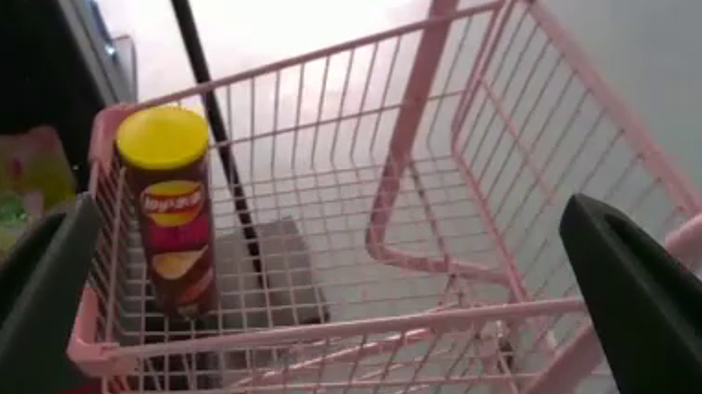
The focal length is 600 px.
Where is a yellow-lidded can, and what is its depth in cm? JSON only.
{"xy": [161, 142], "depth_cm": 45.3}
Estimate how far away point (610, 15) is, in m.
1.980
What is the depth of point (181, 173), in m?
0.452
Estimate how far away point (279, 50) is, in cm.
204.1
